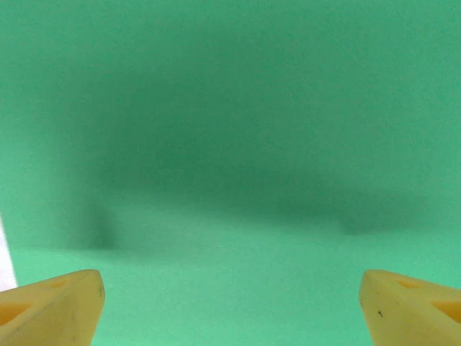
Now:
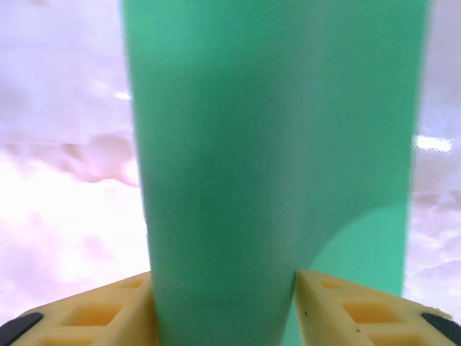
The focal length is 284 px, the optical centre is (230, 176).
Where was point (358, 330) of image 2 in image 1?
on the gripper
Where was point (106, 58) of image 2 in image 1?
out of view
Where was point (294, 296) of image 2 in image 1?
moved
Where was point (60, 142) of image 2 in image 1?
out of view
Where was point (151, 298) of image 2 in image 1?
on the gripper
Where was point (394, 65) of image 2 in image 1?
[349, 11]
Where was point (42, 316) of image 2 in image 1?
on the gripper
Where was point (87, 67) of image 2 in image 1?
out of view
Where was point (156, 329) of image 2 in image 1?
on the gripper
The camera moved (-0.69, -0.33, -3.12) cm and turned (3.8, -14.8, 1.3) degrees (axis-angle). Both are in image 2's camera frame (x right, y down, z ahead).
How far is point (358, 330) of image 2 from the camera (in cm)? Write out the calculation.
Match in image 1: it moves with the camera, so can't triangulate
Estimated depth: about 5.7 cm
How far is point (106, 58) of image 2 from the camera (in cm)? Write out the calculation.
Match in image 1: out of view, so can't triangulate
Estimated depth: about 12.9 cm
